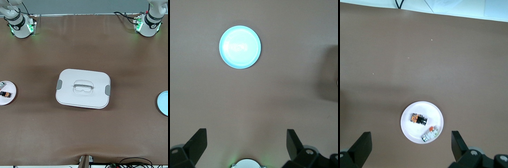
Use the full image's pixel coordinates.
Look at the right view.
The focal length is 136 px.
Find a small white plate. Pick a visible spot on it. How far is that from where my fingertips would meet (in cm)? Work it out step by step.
Where the fingertips would meet: at (411, 133), depth ≈ 16.4 cm
Small white plate: at (428, 109), depth ≈ 59.5 cm
Forward = object depth − fingertip depth = 59.5 − 16.4 = 43.1 cm
Right of the fingertips ≈ 4.5 cm
Down from the fingertips ≈ 4.9 cm
Total distance = √(forward² + right² + down²) = √(43.1² + 4.5² + 4.9²) = 43.6 cm
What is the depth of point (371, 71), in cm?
58.8
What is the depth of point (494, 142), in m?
0.614
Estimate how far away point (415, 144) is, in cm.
60.2
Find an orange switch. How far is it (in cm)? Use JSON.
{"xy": [418, 119], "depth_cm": 56.9}
